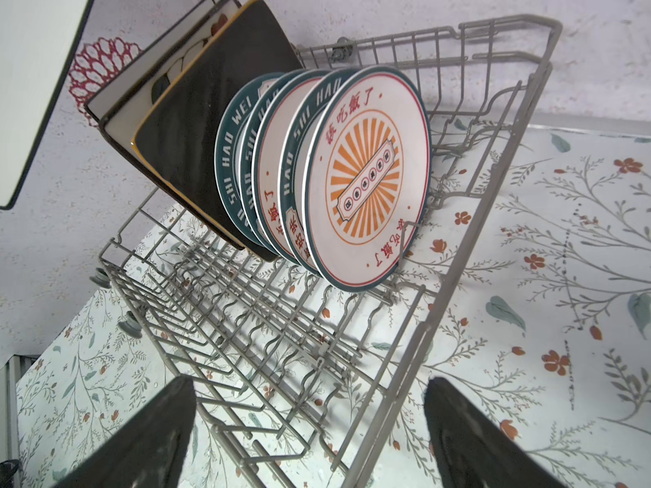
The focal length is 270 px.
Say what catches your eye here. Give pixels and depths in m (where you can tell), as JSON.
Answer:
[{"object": "grey wire dish rack", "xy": [484, 203]}, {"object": "dark brown plate", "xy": [193, 127], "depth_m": 0.256}]

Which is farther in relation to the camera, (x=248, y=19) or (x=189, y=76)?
(x=248, y=19)

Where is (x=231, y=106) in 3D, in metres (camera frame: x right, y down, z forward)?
(-0.087, -0.120, 0.245)

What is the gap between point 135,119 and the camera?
0.263 meters

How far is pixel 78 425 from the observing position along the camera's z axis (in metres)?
0.362

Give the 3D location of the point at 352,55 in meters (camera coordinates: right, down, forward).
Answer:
(0.042, -0.282, 0.432)

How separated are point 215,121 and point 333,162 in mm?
143

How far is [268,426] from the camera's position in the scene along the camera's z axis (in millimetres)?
274

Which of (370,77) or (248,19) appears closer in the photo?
(370,77)

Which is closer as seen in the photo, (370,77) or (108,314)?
(370,77)

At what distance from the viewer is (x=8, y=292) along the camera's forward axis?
46.5 cm

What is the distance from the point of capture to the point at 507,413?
218mm

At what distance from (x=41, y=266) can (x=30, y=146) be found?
0.425 metres

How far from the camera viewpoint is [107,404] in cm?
36.2

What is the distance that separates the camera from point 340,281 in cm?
23.7

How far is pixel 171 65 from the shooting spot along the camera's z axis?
27.2cm

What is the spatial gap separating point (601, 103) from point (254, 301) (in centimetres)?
45.5

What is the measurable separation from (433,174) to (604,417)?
0.247 meters
